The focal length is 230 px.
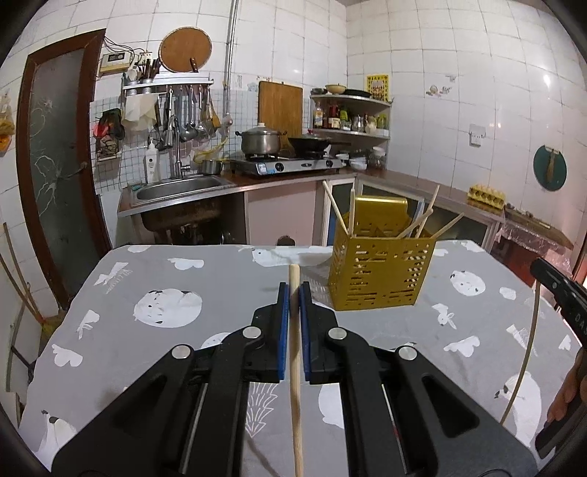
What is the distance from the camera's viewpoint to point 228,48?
1162 millimetres

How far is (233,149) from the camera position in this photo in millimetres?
1517

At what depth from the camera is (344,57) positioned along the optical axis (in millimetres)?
1837

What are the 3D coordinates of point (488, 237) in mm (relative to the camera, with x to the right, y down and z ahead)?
(1126, 19, 952)

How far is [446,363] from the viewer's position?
0.23m

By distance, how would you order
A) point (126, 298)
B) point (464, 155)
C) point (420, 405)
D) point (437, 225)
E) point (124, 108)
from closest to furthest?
1. point (420, 405)
2. point (126, 298)
3. point (124, 108)
4. point (437, 225)
5. point (464, 155)

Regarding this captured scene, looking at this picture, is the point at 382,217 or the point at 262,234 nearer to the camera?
the point at 382,217

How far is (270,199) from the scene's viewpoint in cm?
124.9

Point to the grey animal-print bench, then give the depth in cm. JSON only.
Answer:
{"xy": [158, 272], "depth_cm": 38.7}

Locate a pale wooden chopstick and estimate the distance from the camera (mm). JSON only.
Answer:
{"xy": [295, 367], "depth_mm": 105}

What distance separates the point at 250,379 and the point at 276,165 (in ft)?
4.08

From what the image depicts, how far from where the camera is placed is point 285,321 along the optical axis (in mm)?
88

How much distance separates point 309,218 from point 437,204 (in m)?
0.86

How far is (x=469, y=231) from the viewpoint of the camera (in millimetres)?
1081

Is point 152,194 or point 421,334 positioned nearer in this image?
point 421,334

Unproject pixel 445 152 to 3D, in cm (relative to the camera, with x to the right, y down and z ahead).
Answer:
(125.9, -67.5, 148.8)

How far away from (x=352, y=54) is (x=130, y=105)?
216.7cm

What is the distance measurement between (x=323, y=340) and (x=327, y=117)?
2.09 metres

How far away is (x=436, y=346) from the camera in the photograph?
257 millimetres
